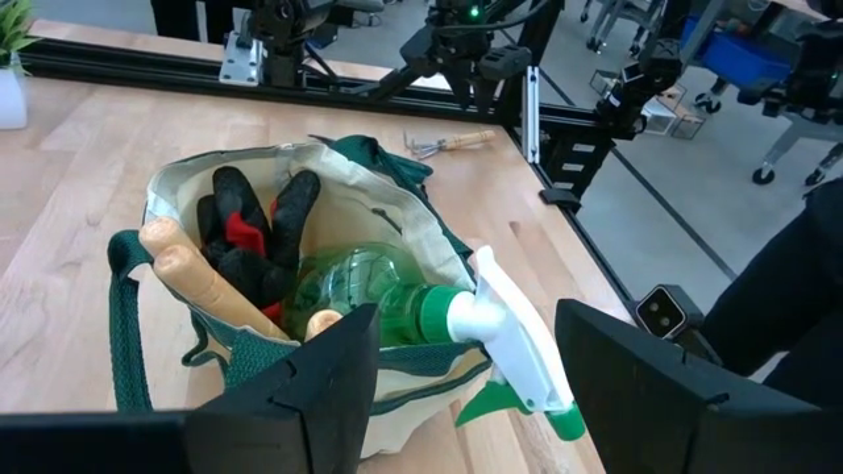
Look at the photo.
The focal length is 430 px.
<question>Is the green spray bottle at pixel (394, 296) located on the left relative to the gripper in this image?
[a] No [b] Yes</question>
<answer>b</answer>
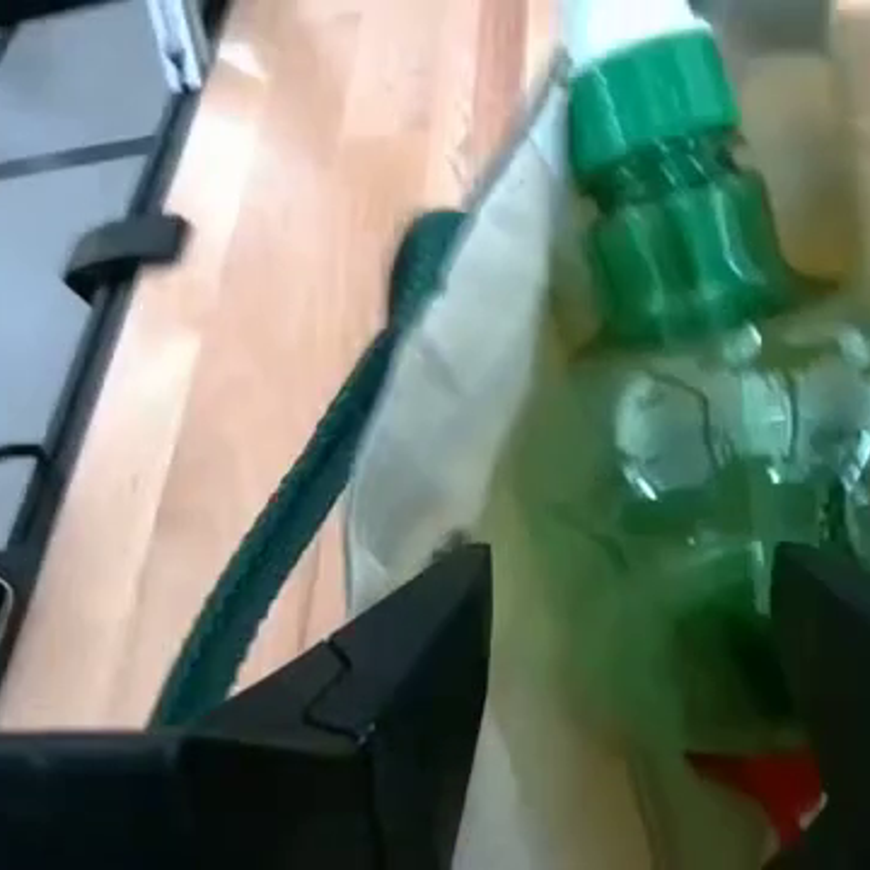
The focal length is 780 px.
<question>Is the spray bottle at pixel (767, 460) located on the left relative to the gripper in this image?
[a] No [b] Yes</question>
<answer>a</answer>
